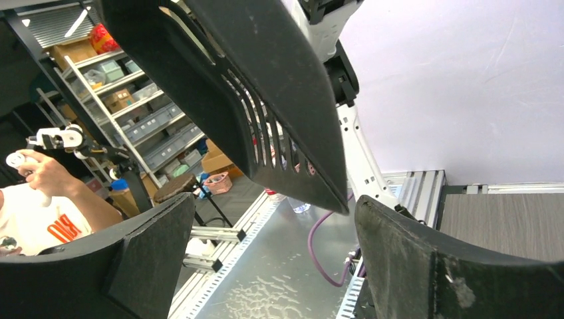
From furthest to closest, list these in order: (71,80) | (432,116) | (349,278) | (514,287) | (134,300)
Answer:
(71,80) > (432,116) > (349,278) > (134,300) > (514,287)

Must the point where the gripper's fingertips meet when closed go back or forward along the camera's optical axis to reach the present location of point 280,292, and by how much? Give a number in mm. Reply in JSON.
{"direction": "forward", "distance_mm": 479}

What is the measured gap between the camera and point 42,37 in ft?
10.651

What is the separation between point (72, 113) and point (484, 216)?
437.0 centimetres

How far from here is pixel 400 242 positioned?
93mm

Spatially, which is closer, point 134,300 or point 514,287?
point 514,287

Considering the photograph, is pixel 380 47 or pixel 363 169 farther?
pixel 380 47

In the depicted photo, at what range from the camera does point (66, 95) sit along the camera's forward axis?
3.301 m

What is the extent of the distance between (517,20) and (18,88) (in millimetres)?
4761

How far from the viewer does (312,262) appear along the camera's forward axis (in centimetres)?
66.2

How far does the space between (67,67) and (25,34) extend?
0.656 meters

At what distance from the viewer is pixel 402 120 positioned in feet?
2.352

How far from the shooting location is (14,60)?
3.471 m

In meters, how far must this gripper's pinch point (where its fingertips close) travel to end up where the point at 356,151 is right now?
0.339

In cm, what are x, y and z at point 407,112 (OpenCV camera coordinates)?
(31.4, -12.3, 69.8)

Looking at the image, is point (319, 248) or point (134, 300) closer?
point (134, 300)

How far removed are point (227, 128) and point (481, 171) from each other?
73.6cm

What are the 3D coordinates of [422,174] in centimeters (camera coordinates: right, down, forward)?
(38.0, 3.0, 75.5)

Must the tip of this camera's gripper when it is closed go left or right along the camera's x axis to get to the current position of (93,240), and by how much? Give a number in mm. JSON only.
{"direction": "left", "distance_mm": 51}

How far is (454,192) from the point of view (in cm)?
67.9

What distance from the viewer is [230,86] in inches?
5.95

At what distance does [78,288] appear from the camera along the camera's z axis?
63 millimetres

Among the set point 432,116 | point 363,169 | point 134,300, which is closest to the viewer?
point 134,300

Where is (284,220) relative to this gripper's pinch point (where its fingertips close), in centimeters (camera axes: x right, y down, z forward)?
(2.2, 15.2, 70.5)

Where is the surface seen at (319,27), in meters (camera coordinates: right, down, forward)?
(0.042, -0.140, 0.295)

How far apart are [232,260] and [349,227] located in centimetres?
33.3

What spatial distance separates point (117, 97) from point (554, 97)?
149.63 inches
